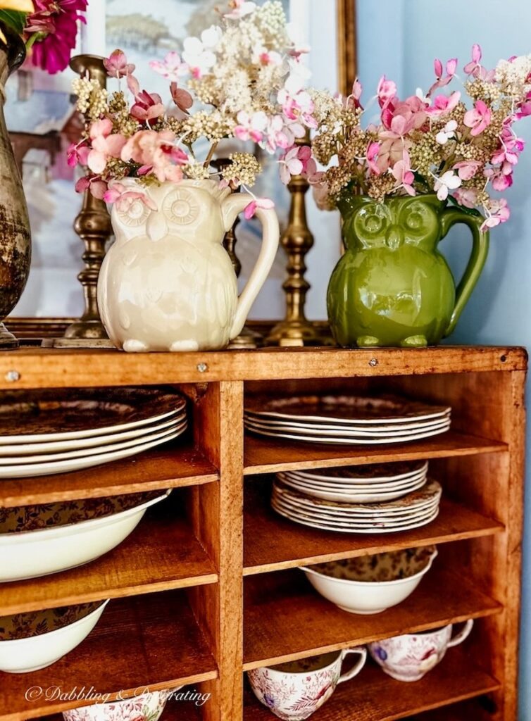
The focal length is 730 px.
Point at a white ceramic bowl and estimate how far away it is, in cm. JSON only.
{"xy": [370, 587], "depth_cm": 83.2}
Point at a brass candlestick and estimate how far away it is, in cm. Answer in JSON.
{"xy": [91, 230], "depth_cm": 89.3}
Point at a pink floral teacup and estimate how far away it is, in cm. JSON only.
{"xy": [415, 651], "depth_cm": 88.2}
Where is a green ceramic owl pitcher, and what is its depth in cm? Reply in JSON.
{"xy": [399, 272], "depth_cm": 81.4}
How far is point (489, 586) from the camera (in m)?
0.890
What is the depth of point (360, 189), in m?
0.858
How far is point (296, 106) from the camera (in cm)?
69.3
